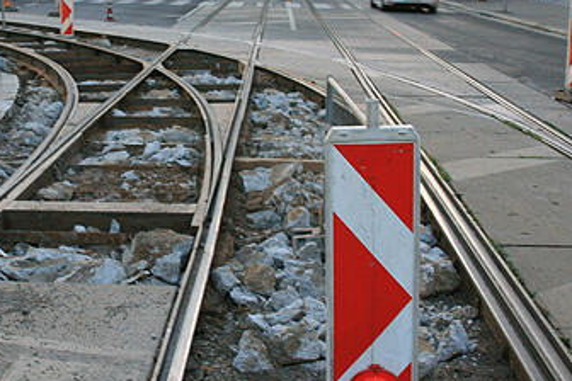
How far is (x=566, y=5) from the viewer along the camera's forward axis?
3908 cm

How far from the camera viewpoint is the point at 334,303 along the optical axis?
10.7ft

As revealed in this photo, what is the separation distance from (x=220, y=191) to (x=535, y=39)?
1857 cm

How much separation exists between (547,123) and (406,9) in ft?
77.1

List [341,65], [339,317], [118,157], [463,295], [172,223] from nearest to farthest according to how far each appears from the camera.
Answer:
[339,317]
[463,295]
[172,223]
[118,157]
[341,65]

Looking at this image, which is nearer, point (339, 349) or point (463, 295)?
point (339, 349)

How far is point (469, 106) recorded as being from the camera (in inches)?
463

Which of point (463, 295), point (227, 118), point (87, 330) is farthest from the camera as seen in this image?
point (227, 118)

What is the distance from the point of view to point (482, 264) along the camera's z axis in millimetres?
5530

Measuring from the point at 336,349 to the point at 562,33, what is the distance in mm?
24386

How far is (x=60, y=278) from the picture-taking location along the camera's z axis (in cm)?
544

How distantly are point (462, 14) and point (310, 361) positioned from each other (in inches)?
1205

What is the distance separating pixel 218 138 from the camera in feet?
29.0

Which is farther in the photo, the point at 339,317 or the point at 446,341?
the point at 446,341

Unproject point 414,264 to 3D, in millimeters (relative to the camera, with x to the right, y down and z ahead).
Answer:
(397, 231, 3274)

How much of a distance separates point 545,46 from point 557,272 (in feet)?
57.3

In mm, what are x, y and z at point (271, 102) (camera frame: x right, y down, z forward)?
(-176, -1017, 11834)

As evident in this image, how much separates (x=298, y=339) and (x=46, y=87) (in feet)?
32.1

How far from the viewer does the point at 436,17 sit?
31168 mm

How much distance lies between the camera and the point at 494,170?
316 inches

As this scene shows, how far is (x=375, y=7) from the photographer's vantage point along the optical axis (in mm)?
34362

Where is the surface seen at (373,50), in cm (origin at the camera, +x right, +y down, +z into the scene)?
(161, -262, 1924)

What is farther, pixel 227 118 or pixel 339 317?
pixel 227 118
